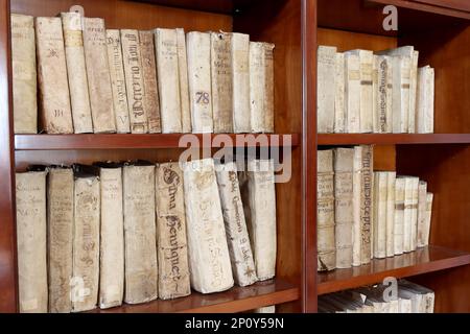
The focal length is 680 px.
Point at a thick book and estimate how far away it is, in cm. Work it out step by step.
Pixel: (60, 237)
Edge pixels: (60, 312), (61, 168)
Size in pixels = sqrt((61 - 60)^2 + (312 - 168)^2) = 144 px
Real size ≈ 31.1 cm
Distance = focal length * real size / size in pixels = 680 * 31.1 / 144 = 146.9 cm
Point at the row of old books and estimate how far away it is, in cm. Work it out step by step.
Pixel: (137, 79)
Edge pixels: (14, 69), (273, 88)
Size in pixels = sqrt((273 - 14)^2 + (88 - 69)^2) = 260 px
Real size ≈ 58.7 cm
Distance = focal length * real size / size in pixels = 680 * 58.7 / 260 = 153.5 cm
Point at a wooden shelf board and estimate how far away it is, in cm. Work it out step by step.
Pixel: (142, 140)
Edge pixels: (15, 142), (297, 140)
Size in pixels = sqrt((297 - 15)^2 + (142 - 140)^2) = 282 px
Real size ≈ 59.9 cm
Distance = focal length * real size / size in pixels = 680 * 59.9 / 282 = 144.4 cm
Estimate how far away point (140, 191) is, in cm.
153.2
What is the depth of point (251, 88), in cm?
164.7
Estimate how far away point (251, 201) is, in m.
1.664
